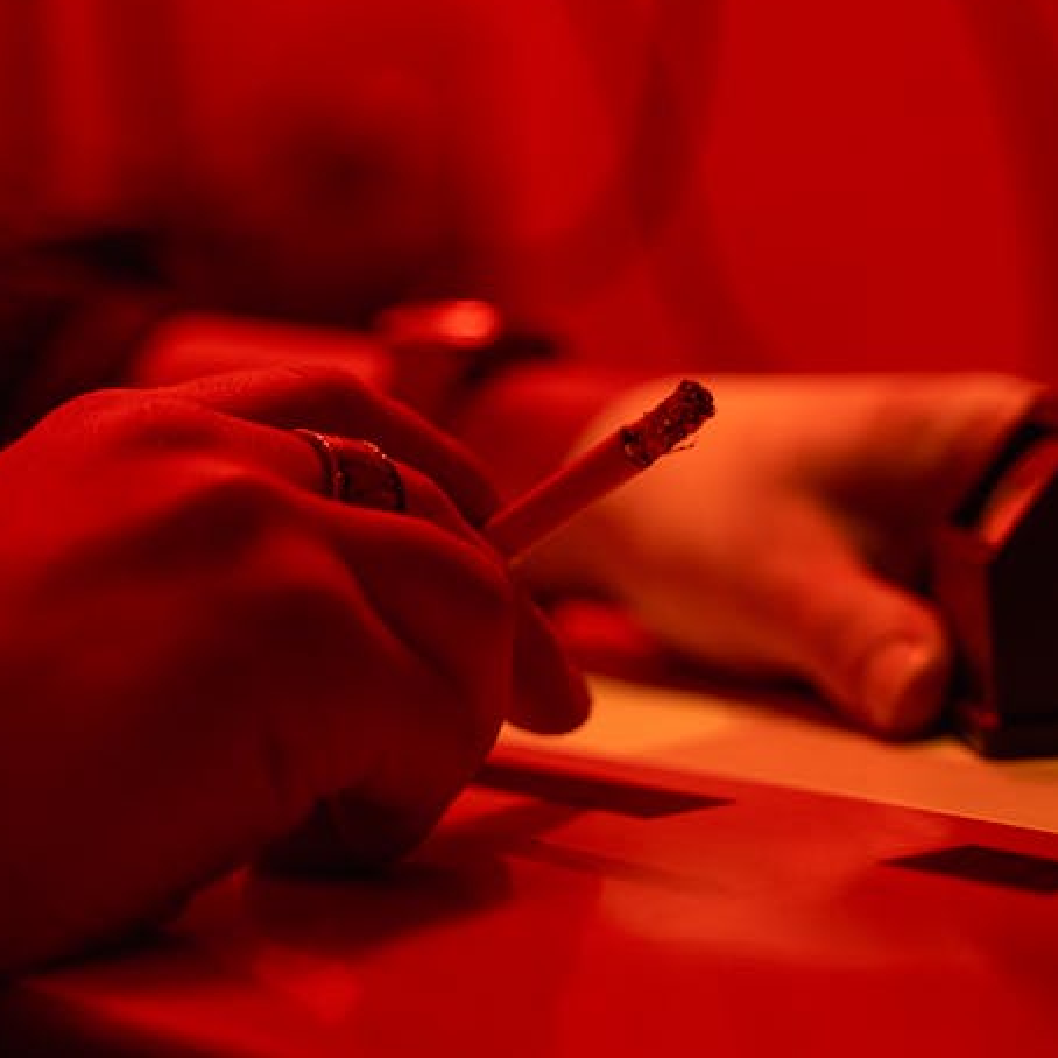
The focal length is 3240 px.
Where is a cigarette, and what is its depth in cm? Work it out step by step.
Location: (600, 469)
Edge pixels: (492, 544), (711, 395)
Apparent size = sqrt((711 - 492)^2 + (544 - 395)^2) = 265 px
Real size: about 3.9 cm
Depth = focal length * real size / apparent size = 3240 * 3.9 / 265 = 47.7 cm
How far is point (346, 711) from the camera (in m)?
0.43
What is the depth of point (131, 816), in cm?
42.0
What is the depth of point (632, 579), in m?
0.65
